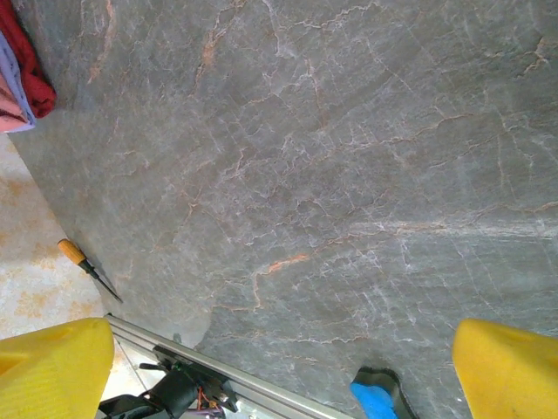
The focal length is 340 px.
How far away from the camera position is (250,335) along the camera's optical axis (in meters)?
0.389

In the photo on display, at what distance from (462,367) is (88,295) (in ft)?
2.639

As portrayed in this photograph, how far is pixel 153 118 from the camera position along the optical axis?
1.018 ft

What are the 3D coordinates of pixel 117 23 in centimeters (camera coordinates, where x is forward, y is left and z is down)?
(28.1, 13.8, -15.3)

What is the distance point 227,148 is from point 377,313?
0.565 ft

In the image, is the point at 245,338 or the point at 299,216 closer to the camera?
the point at 299,216

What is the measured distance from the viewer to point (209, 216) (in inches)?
12.96

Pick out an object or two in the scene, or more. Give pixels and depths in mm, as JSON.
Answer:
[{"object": "screwdriver", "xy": [83, 262], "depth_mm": 619}]

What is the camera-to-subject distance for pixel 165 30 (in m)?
0.253

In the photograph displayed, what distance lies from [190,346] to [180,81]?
1.319 ft

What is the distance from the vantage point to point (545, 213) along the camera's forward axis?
161mm

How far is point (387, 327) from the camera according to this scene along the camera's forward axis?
0.256m

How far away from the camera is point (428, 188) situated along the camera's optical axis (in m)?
0.189

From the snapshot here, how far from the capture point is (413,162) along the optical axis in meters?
0.188

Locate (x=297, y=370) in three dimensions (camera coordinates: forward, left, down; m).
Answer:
(0.363, -0.016, 0.175)

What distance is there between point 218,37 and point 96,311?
71.6cm

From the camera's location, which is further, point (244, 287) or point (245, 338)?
point (245, 338)

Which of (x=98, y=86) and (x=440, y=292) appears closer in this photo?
(x=440, y=292)
